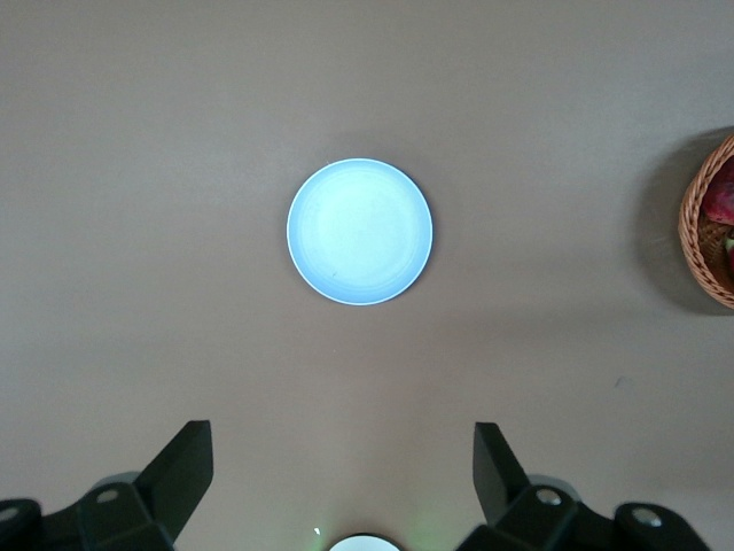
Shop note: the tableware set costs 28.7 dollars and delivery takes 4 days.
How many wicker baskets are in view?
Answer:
There is one wicker basket, partly cut off by the edge.
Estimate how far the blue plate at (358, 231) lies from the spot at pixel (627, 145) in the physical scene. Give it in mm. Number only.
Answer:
376
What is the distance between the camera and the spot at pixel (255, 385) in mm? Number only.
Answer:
683
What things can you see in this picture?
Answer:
There is a light blue plate, part of a wicker basket with dark red items in it, two black gripper fingers and a round white object at the bottom edge.
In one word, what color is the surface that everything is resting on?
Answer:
Grey
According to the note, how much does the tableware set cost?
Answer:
The tableware set costs 28.7 dollars.
